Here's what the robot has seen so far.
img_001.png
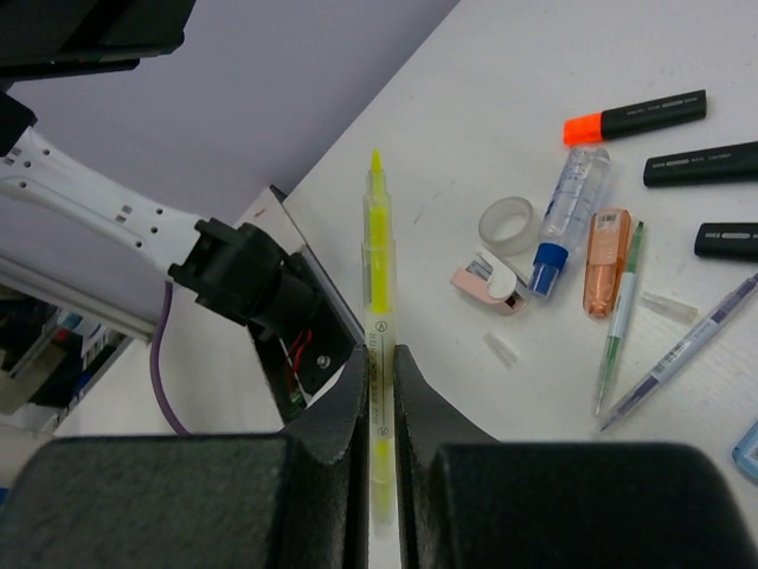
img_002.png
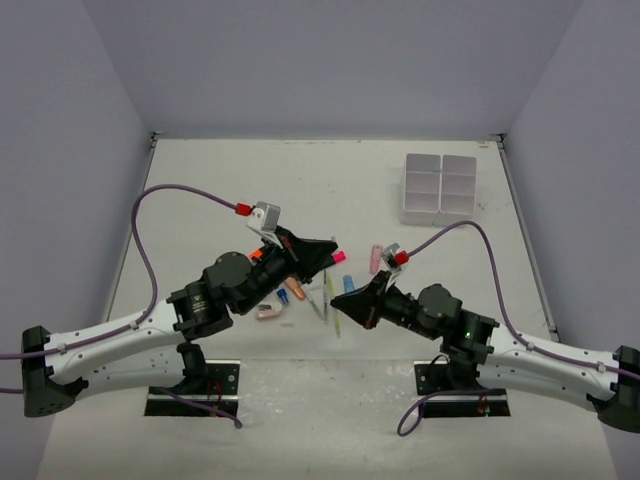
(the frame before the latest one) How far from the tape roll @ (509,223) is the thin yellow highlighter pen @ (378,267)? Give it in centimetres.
around 30.8 centimeters
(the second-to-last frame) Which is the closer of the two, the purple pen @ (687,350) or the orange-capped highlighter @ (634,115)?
the purple pen
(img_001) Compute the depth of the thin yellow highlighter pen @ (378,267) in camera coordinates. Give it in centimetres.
around 13.0 centimeters
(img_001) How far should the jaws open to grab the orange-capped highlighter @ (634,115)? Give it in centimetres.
around 2.5 centimeters
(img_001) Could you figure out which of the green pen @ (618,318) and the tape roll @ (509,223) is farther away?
the tape roll
